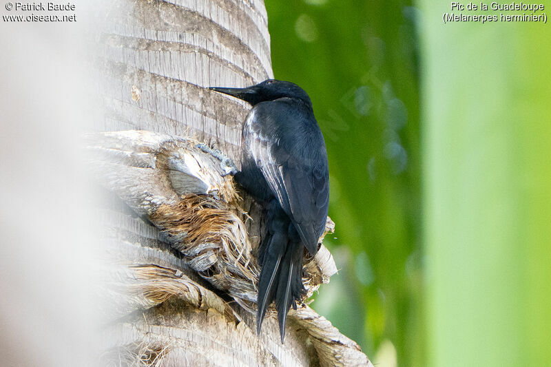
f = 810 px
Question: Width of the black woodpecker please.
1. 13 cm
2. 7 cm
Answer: 2

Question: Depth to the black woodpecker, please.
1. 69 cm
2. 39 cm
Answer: 1

